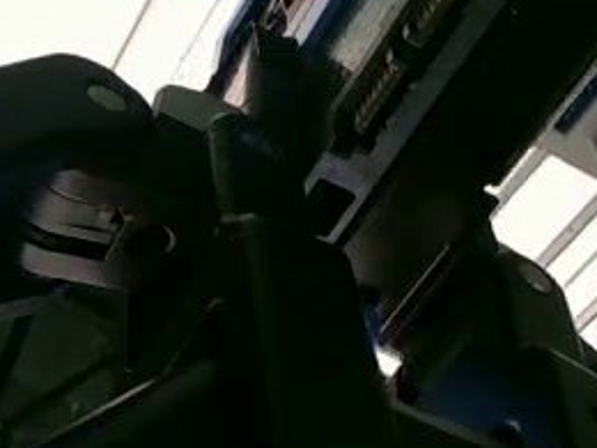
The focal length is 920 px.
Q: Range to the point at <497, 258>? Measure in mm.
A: Roughly 127 mm from the viewpoint.
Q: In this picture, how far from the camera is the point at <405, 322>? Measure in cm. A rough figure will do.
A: The camera is 14 cm from the point at <405, 322>.
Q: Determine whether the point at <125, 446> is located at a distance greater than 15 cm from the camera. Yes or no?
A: no
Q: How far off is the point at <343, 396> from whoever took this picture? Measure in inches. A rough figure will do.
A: I'd estimate 3 in.
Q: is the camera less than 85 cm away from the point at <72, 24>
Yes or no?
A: yes
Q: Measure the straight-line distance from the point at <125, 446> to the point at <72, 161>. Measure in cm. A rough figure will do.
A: I'd say 4 cm.
